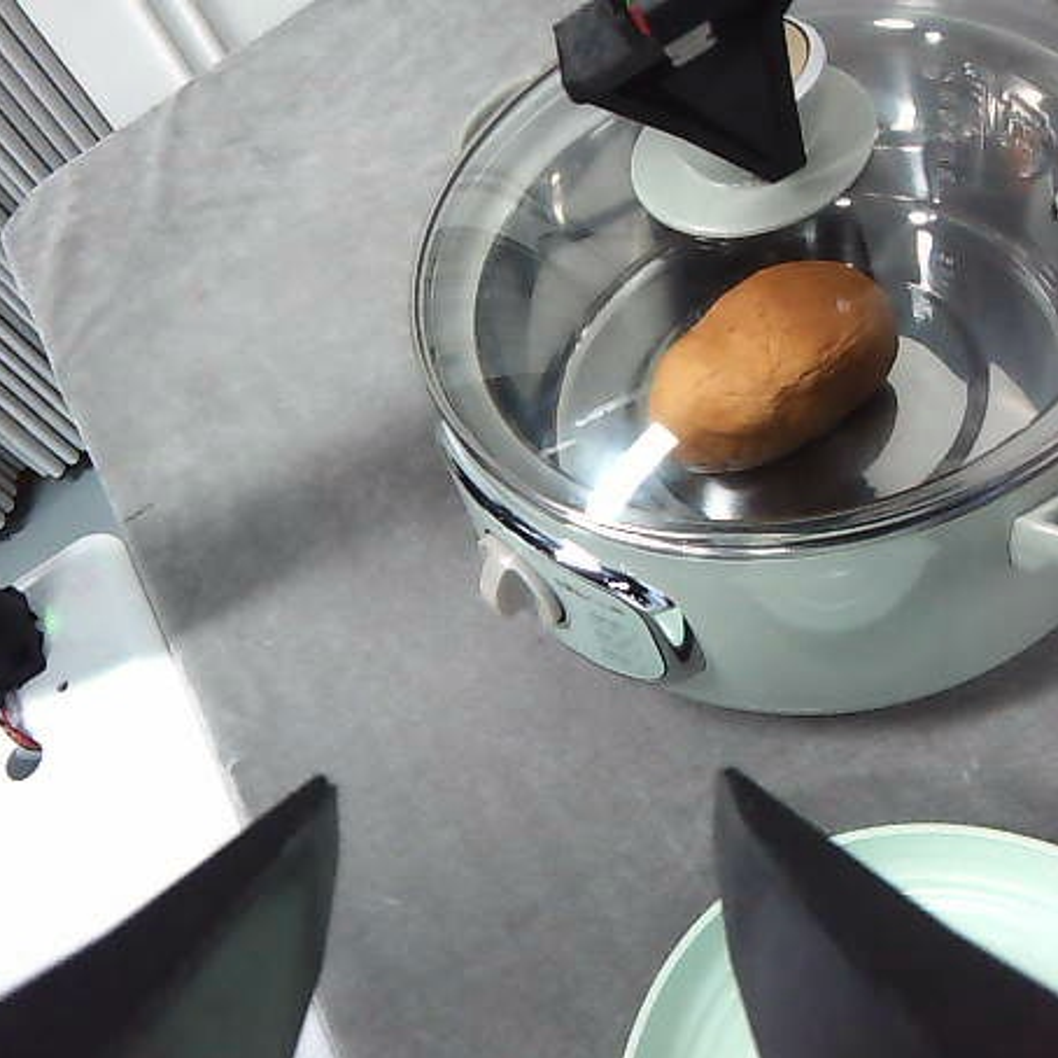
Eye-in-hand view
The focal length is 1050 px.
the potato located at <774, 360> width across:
8.4 cm
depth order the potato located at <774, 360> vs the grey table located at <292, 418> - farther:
The grey table
